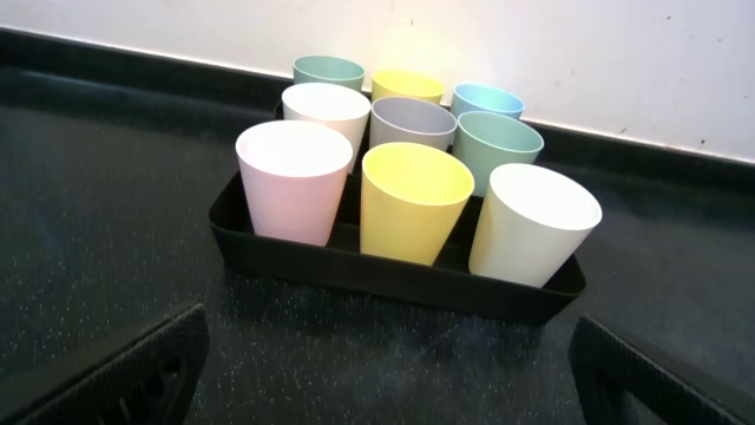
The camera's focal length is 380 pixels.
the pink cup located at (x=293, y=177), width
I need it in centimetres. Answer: 6.6 cm
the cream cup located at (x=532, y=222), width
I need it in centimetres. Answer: 6.4 cm
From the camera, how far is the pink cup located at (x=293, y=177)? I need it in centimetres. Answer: 23.1 cm
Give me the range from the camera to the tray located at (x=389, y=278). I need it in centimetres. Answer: 26.4 cm
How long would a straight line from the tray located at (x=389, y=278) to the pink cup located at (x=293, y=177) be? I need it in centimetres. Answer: 9.5 cm
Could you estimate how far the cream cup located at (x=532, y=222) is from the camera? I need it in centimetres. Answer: 23.1 cm
